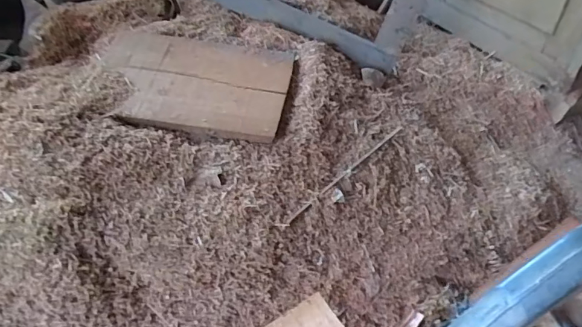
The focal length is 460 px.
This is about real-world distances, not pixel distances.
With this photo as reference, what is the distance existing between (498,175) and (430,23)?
1.883 feet

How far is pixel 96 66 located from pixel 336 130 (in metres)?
0.564

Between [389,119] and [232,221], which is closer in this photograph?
[232,221]

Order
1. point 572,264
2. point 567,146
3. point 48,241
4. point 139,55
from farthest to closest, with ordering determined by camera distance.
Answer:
point 567,146
point 139,55
point 48,241
point 572,264

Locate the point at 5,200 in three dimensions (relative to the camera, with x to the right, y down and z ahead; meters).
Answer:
(-0.493, 0.064, 0.789)

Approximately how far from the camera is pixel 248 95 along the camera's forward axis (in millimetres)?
976

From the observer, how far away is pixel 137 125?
3.011ft

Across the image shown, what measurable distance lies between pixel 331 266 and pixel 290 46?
1.751ft

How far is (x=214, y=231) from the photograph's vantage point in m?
0.820

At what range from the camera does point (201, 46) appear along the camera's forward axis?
1085mm

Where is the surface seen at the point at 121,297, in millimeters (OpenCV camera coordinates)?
(-291, 229, 783)

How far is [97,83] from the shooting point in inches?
38.34

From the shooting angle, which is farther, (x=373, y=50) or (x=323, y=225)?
(x=373, y=50)

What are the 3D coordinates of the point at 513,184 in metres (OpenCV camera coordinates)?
(0.503, 0.048, 1.033)

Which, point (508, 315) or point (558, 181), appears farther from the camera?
point (558, 181)

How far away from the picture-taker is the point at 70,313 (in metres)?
0.754

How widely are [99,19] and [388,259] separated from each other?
3.293ft

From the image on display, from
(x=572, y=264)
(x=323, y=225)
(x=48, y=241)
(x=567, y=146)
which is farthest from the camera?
(x=567, y=146)

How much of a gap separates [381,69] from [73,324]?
84.2 cm

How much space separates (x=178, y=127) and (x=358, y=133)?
37.9 centimetres

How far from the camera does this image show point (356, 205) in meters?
0.906

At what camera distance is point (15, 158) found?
0.824 m

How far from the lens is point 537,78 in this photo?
114.6 cm
